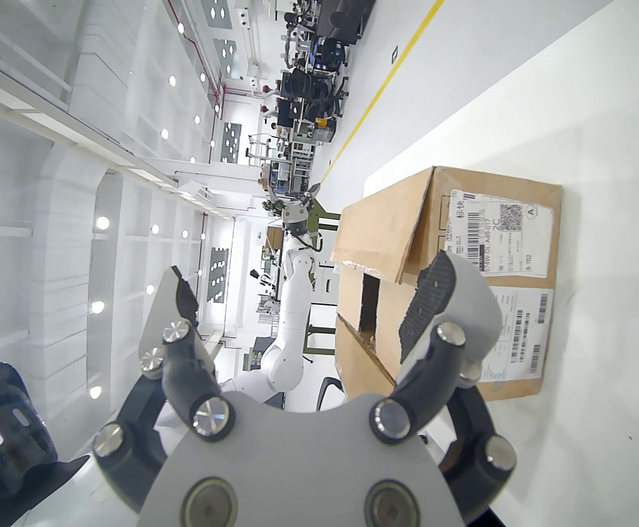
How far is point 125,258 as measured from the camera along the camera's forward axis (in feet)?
15.363

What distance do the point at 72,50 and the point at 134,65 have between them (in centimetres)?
103.2

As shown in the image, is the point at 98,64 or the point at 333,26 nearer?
the point at 333,26

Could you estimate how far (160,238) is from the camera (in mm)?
5632

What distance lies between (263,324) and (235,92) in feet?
21.113

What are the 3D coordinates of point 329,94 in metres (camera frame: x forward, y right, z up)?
(3.818, 0.338, 2.645)

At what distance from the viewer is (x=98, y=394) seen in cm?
422.5

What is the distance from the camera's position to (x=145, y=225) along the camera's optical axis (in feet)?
16.939

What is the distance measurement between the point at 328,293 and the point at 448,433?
6.164ft

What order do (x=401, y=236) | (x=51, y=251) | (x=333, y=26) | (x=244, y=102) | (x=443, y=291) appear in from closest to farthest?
(x=443, y=291)
(x=401, y=236)
(x=333, y=26)
(x=51, y=251)
(x=244, y=102)

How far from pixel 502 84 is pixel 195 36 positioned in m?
7.476

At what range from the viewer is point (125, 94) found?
4037mm

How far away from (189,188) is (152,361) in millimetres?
6412

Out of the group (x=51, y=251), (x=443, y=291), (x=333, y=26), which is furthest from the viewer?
(x=51, y=251)

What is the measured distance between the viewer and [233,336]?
22.125 ft

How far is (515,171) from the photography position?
29.0 centimetres

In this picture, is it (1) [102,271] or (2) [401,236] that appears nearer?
(2) [401,236]

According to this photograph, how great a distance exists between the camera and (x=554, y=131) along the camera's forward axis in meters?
0.240

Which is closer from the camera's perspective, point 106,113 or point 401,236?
point 401,236

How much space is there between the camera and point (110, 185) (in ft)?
14.173

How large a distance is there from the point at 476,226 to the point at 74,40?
5.667 m

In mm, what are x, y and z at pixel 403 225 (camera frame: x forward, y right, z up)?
(254, 102, 31)

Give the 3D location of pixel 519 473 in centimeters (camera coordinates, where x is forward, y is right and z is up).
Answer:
(24.8, 25.8, -26.7)
